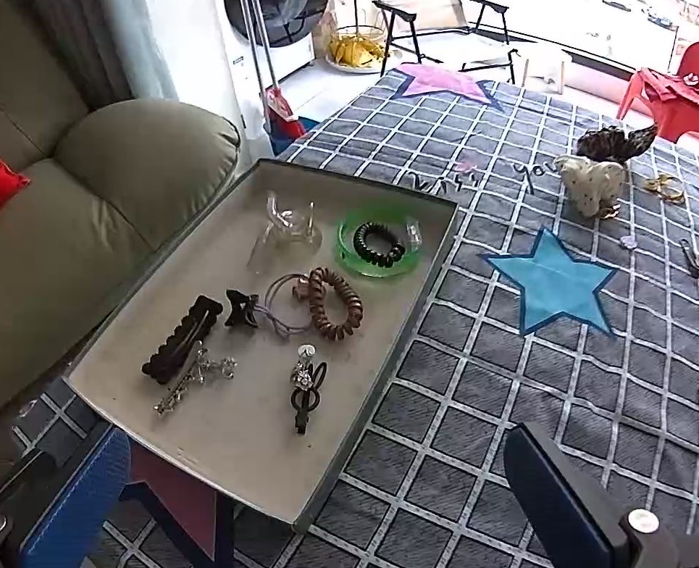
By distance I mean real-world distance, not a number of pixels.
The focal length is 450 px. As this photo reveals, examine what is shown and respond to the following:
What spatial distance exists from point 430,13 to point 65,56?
1.377 m

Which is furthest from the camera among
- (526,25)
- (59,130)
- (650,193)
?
(526,25)

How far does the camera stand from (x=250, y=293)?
366 millimetres

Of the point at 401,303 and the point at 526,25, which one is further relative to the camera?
the point at 526,25

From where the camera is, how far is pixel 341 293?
349 mm

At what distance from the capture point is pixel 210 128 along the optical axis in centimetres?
67.5

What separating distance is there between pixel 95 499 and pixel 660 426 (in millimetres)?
350

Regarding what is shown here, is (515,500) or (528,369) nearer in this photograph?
(515,500)

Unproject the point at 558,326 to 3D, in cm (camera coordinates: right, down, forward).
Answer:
(17.0, 3.3, 33.3)

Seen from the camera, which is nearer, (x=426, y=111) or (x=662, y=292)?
(x=662, y=292)

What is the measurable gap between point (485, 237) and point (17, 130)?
1030 millimetres

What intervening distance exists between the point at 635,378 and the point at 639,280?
0.368 ft

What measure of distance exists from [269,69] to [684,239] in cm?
129.3

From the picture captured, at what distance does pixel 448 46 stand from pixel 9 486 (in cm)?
181.7

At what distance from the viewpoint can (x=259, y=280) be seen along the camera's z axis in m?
0.374

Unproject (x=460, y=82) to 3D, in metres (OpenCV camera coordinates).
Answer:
(0.178, -0.316, 0.638)

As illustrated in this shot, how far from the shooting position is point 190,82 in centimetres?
109.9

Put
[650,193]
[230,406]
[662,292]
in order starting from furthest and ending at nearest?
[650,193], [662,292], [230,406]

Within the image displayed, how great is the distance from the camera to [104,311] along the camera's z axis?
2.008 feet

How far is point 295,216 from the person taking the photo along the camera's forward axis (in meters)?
0.384

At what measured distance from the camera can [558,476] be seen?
0.270 feet

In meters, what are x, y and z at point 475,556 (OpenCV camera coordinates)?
(0.079, 0.162, 0.226)

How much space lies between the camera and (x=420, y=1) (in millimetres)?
1543
